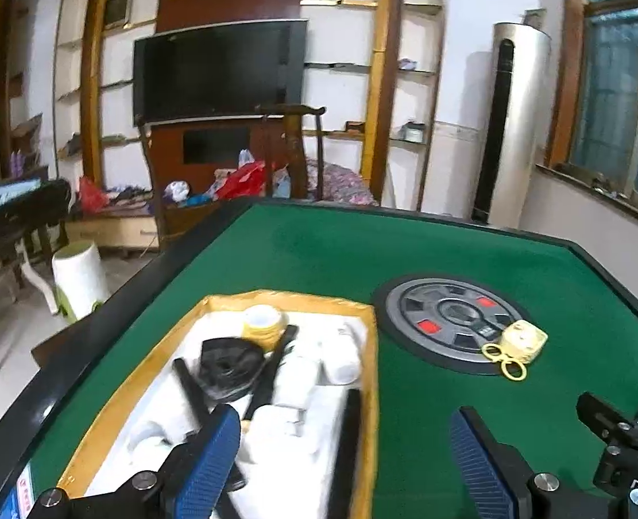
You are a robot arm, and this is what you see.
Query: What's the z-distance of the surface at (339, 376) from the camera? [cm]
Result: It's about 29.6 cm away.
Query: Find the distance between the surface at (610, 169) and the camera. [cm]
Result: I'd say 139.7 cm.
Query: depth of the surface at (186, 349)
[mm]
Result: Depth: 324 mm.
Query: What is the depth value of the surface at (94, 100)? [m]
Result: 2.187 m from the camera.
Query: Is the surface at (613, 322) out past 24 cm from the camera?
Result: Yep
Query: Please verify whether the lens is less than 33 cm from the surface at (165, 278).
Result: Nope
